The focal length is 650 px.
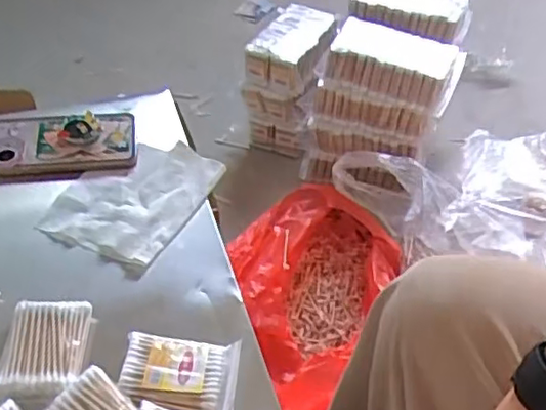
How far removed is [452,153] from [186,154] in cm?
75.0

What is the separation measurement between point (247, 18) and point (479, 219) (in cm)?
96.9

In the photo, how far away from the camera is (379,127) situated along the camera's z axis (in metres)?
1.15

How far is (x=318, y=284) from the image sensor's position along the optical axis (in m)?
1.06

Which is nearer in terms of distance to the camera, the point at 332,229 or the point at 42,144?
the point at 42,144

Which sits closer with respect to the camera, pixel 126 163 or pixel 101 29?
pixel 126 163

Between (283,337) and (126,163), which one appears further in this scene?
(283,337)

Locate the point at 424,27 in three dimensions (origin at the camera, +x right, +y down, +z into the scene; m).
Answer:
(0.264, -0.309, 1.127)

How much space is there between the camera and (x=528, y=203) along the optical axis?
3.477ft

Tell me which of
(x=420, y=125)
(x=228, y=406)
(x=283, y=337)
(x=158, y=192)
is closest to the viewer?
(x=228, y=406)

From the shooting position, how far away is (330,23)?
1.25 meters

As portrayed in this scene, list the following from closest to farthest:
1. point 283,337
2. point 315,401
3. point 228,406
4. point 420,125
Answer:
point 228,406
point 315,401
point 283,337
point 420,125

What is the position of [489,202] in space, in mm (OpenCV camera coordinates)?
(337, -4, 1008)

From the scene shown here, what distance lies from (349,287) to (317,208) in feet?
0.46

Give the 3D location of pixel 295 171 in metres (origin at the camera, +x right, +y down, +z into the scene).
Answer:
(0.045, -0.066, 1.291)

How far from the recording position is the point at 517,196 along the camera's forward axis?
41.80 inches

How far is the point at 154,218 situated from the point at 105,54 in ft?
3.25

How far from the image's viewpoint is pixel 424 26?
1.12m

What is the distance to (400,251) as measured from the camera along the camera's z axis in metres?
1.06

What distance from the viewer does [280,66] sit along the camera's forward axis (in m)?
1.18

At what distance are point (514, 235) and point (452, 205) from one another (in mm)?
107

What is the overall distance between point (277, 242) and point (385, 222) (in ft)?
0.66

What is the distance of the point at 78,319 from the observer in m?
0.51
